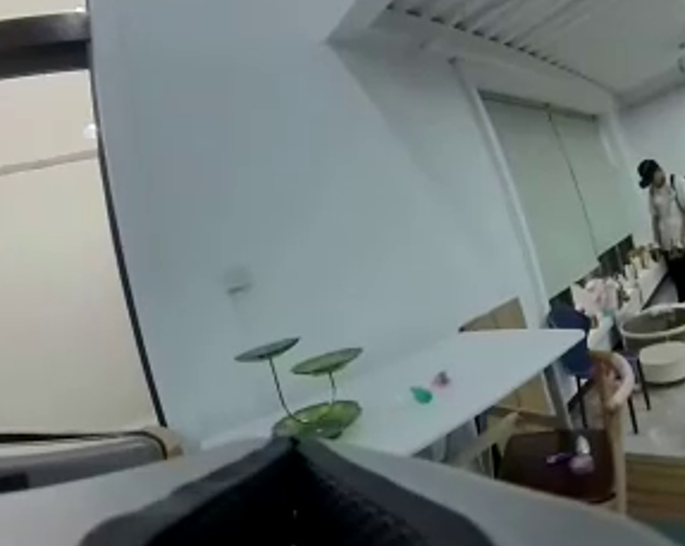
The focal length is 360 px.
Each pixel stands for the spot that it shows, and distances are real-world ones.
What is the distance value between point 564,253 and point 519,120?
1.294m

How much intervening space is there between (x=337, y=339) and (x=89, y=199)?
1224 mm

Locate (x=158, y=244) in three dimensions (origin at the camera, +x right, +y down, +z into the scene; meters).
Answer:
(-0.635, -0.099, 1.147)

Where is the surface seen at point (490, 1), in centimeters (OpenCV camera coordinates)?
(106.3, -182.8, 207.0)

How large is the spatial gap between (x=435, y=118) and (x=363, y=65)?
55.6cm

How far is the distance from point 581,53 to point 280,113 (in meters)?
3.474

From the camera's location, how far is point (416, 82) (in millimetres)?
2105

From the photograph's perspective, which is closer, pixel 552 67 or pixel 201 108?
pixel 201 108

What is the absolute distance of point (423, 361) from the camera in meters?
1.331

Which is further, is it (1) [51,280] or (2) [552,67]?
(2) [552,67]

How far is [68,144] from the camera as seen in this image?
1.277 m

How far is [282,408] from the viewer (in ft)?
4.205

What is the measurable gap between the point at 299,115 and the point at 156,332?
1.128 meters

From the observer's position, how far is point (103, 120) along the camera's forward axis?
1091mm

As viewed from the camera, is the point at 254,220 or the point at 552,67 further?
the point at 552,67

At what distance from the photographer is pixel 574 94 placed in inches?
142.08

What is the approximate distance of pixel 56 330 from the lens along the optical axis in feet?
3.783

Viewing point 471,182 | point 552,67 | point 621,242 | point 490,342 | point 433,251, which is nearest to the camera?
point 490,342

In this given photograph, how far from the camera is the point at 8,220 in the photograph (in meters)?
1.106

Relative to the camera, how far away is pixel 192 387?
1125mm

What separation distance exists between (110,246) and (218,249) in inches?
20.32

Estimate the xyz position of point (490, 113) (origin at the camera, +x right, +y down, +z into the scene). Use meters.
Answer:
(1.284, -1.342, 2.875)

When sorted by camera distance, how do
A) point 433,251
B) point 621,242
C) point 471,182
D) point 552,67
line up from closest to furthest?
point 433,251 < point 471,182 < point 552,67 < point 621,242
